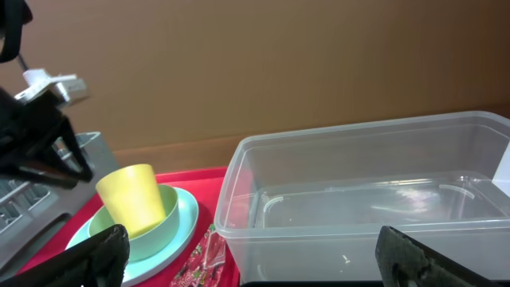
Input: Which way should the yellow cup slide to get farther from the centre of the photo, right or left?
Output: left
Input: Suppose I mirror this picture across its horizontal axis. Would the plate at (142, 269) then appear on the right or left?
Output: left
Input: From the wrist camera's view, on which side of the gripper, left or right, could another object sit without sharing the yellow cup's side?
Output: right
